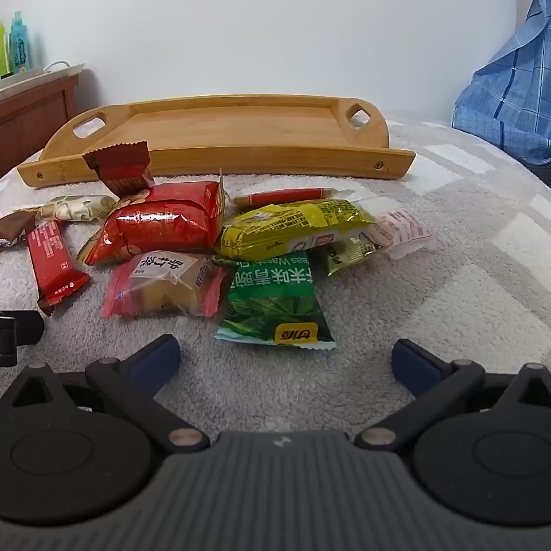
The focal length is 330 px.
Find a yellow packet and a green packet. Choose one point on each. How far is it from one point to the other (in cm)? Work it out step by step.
Yellow packet: at (271, 231), depth ≈ 14.7 cm
Green packet: at (273, 307), depth ≈ 14.4 cm
Difference in the image plane ≈ 3.4 cm
Depth difference = 14.7 − 14.4 = 0.3 cm
Straight-line distance = √(difference in the image plane² + depth difference²) = √(3.4² + 0.3²) = 3.4 cm
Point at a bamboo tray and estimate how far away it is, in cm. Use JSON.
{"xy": [236, 134], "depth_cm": 33.5}
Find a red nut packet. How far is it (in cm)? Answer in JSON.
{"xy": [56, 277], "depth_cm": 15.7}
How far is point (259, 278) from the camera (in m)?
0.146
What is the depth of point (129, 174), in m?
0.168
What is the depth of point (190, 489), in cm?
4.2
